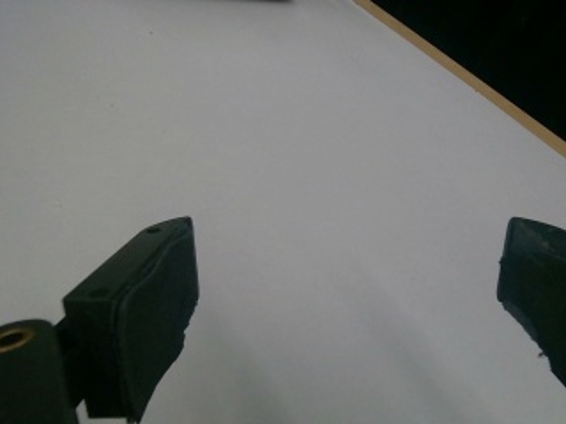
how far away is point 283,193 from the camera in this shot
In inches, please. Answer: 8.4
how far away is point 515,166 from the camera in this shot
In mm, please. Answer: 303
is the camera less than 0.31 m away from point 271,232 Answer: Yes
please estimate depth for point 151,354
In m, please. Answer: 0.073
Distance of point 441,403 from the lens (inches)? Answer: 6.0
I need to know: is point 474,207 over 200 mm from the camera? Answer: Yes
